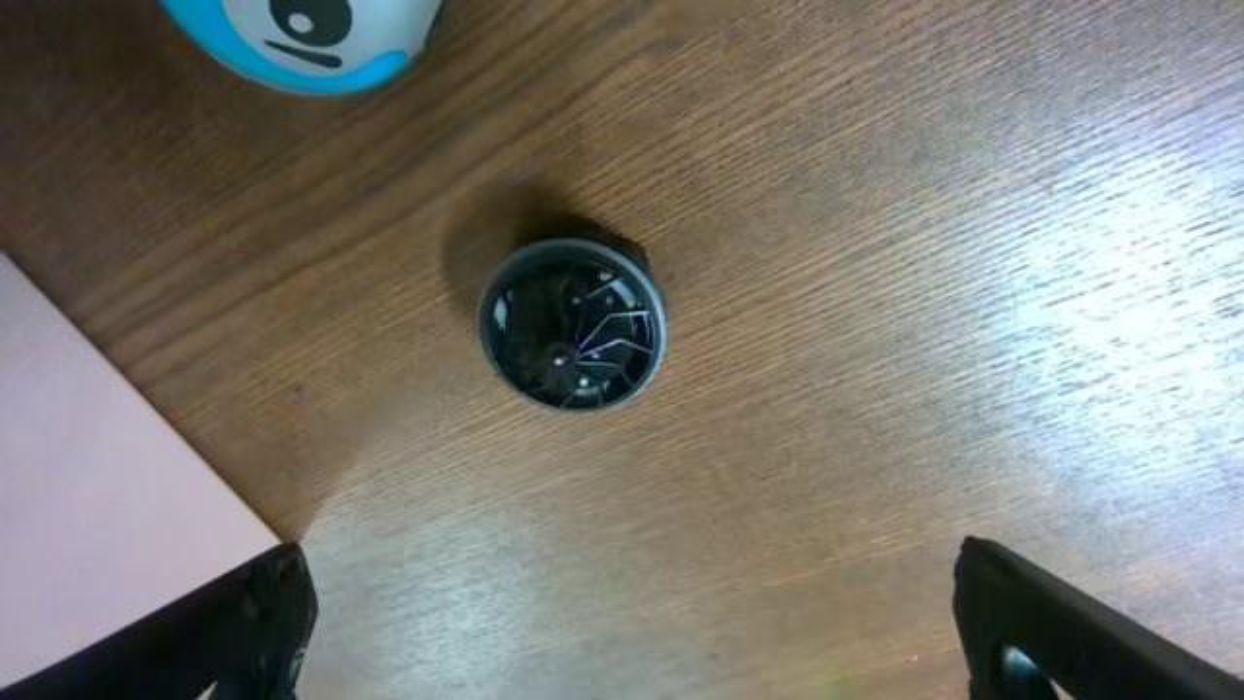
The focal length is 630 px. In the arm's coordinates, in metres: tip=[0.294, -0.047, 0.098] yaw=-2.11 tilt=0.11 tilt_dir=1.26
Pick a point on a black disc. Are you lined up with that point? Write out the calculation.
Black disc: pixel (574, 325)
Going straight down, the gripper lands at: (651, 339)
Offset right in the image: about -0.020 m
Offset up in the image: about 0.004 m
Image right, in the arm's axes = (cos(yaw), sin(yaw)) = (cos(-2.11), sin(-2.11)) = (-0.513, -0.858)
Image up, in the arm's axes = (-sin(yaw), cos(yaw)) = (0.858, -0.513)
Move = offset right * image right + offset up * image up = -0.020 * (-0.513, -0.858) + 0.004 * (0.858, -0.513) = (0.014, 0.015) m
New position = tip + move = (0.294, -0.047) + (0.014, 0.015) = (0.308, -0.032) m
Distance to move = sqrt(0.014^2 + 0.015^2) = 0.021 m
Lined up (within 0.02 m)? 0.021 >= 0.02, so no
